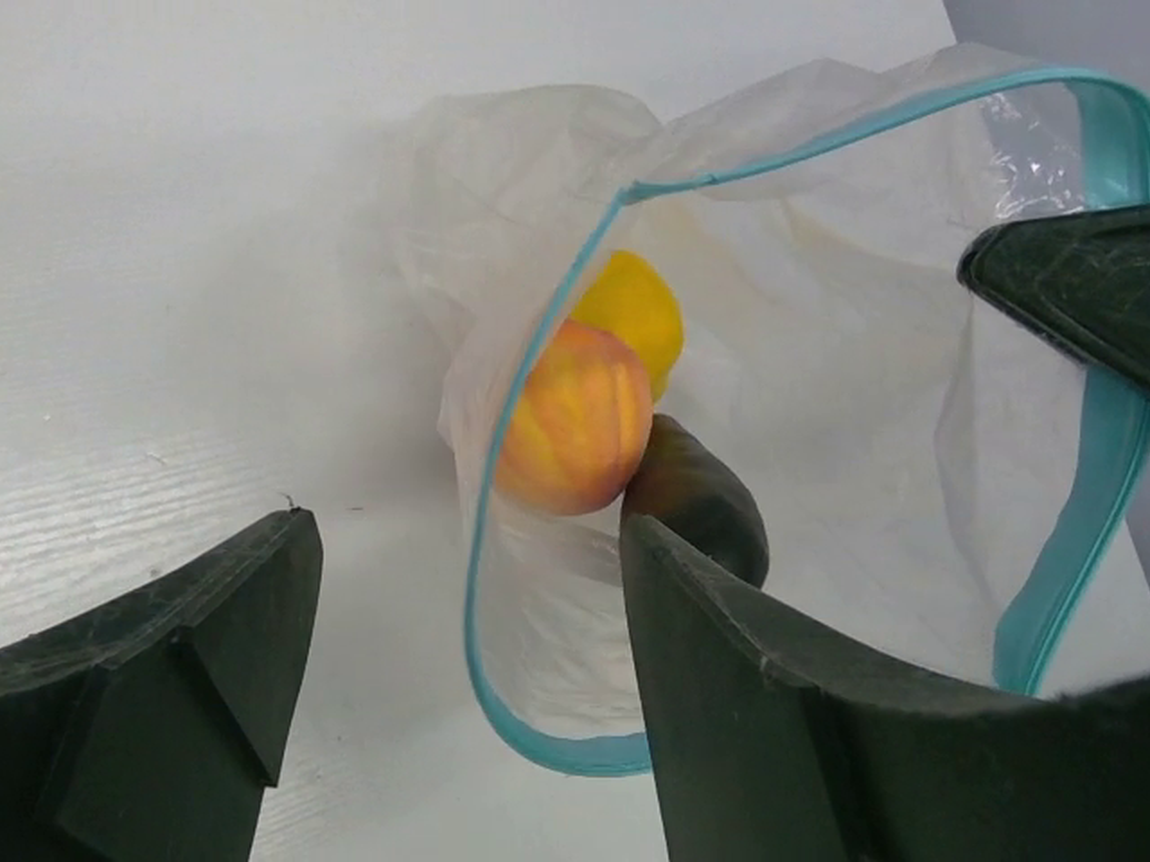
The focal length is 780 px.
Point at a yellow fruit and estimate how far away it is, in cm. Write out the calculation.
Pixel: (579, 426)
Opposite edges: (546, 513), (615, 339)
Apparent span = √((615 - 546)² + (513 - 339)²) = 187 px
Physical span ≈ 6.7 cm
Distance = focal length · physical span / apparent span = 780 · 6.7 / 187 = 27.9 cm
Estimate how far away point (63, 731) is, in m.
0.064
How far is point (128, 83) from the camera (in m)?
0.357
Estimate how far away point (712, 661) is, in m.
0.087
